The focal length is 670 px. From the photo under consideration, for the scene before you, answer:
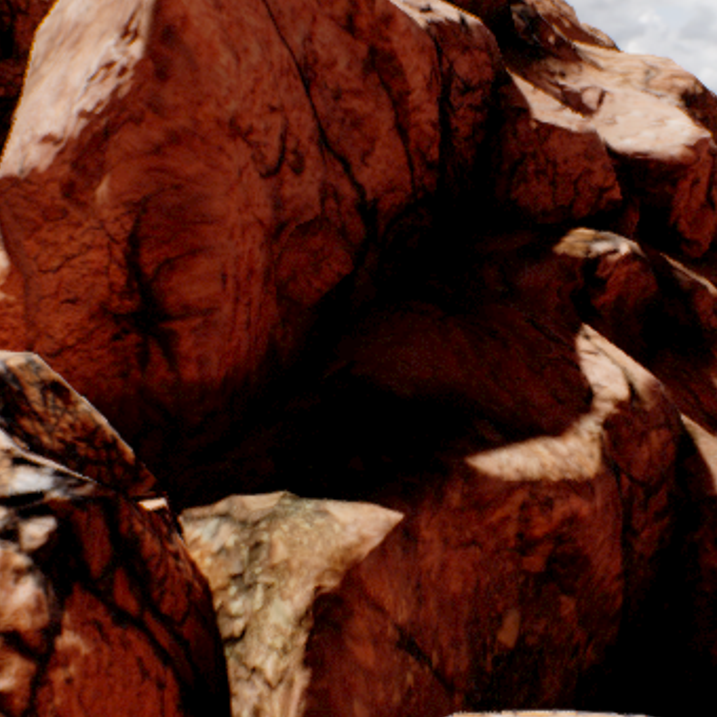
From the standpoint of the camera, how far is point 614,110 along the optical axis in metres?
29.6

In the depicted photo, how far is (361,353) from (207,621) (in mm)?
8813

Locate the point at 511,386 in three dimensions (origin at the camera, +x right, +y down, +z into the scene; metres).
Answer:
(4.14, 0.74, 17.67)

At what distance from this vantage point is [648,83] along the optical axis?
32.2 meters

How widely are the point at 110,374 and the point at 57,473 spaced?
6.25 metres

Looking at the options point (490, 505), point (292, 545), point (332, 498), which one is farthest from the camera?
point (490, 505)

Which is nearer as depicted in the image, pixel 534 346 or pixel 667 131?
pixel 534 346

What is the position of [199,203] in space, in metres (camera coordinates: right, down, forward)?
(-3.31, -3.33, 14.75)

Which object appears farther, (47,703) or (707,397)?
(707,397)

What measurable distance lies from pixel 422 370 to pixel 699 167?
61.0 feet

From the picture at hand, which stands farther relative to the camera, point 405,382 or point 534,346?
point 534,346

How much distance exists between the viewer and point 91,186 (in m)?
14.2

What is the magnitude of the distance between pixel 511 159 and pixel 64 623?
22.1 meters

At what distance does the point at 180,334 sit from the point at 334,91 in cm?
1000

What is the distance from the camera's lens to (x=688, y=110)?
103 feet

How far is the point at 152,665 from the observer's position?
8577mm

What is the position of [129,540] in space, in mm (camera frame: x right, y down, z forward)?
(-2858, 2311, 9077)

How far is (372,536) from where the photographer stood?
10.9 m

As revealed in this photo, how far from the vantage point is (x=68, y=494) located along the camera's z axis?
8.51 meters

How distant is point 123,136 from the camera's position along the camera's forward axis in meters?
14.0

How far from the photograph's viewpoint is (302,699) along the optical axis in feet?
29.0

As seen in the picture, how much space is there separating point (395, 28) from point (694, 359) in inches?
593

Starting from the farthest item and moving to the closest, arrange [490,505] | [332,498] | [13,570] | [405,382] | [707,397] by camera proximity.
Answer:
[707,397]
[405,382]
[490,505]
[332,498]
[13,570]
